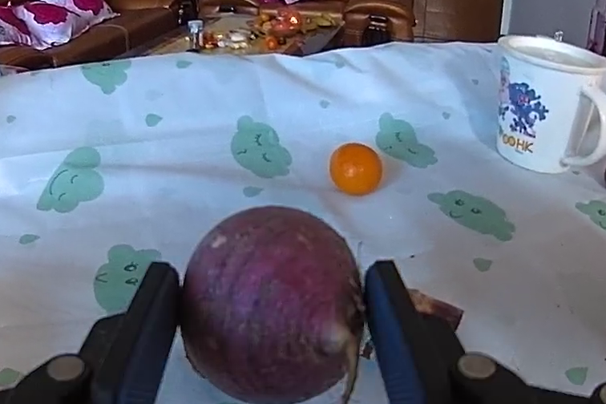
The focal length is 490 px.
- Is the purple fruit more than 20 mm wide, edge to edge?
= yes
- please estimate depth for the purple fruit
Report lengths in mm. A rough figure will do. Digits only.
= 100
